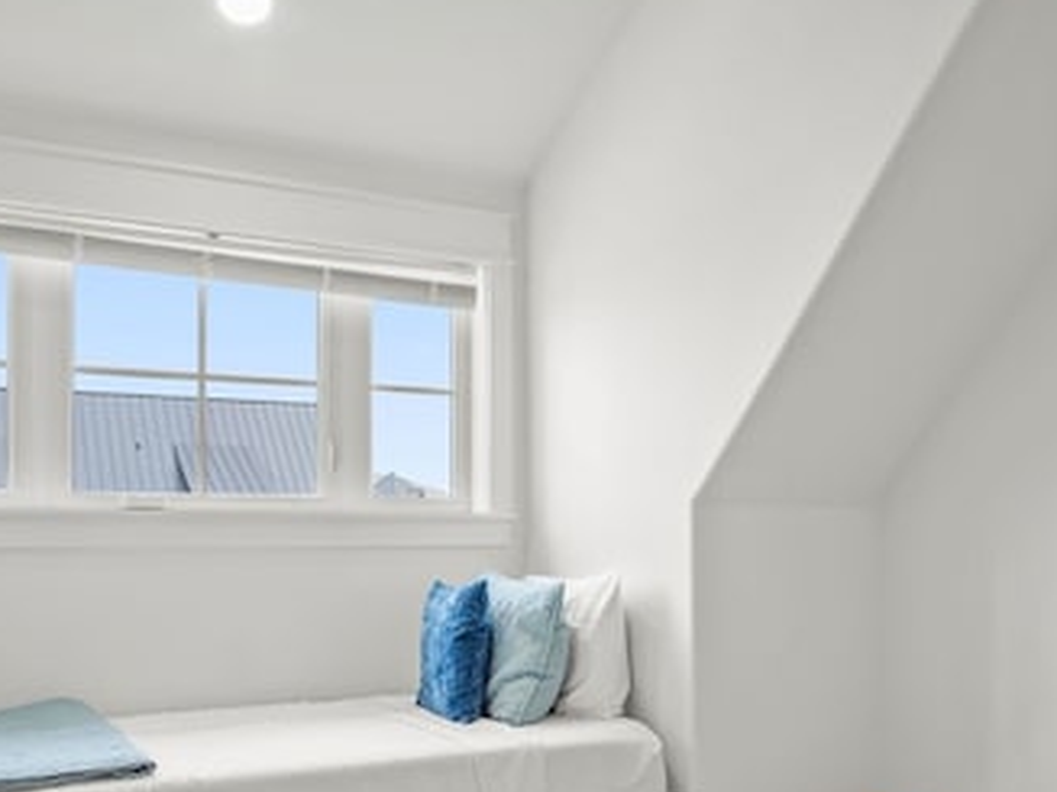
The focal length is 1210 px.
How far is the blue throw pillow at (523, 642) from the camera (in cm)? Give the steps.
Opposite edges: (528, 576), (528, 725)
Real span: about 37.5 cm
Span in pixels = 725 - 576 = 149 px
Depth = focal length * real span / span in pixels = 1210 * 37.5 / 149 = 304.5 cm
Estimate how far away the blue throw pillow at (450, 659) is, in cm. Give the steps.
Opposite edges: (458, 582), (453, 722)
Real span: about 35.3 cm
Span in pixels = sqrt((458 - 453)^2 + (722 - 582)^2) = 140 px
Depth = focal length * real span / span in pixels = 1210 * 35.3 / 140 = 305.1 cm
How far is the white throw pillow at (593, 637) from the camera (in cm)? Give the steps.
Opposite edges: (601, 574), (593, 719)
Real span: about 37.2 cm
Span in pixels = sqrt((601 - 593)^2 + (719 - 574)^2) = 145 px
Depth = focal length * real span / span in pixels = 1210 * 37.2 / 145 = 310.4 cm
